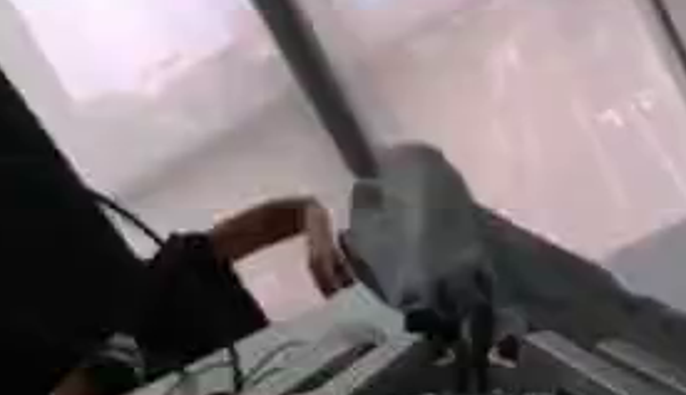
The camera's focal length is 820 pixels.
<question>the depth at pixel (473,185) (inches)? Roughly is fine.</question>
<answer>about 71 in</answer>
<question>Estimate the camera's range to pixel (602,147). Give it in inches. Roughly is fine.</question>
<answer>about 67 in</answer>
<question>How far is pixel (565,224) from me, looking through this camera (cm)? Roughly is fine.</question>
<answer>about 179 cm</answer>
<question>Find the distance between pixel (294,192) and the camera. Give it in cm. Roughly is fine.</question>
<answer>about 193 cm</answer>
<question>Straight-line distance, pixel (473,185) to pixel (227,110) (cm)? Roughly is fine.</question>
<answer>about 58 cm</answer>
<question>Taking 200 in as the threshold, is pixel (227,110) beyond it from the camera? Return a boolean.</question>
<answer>false</answer>
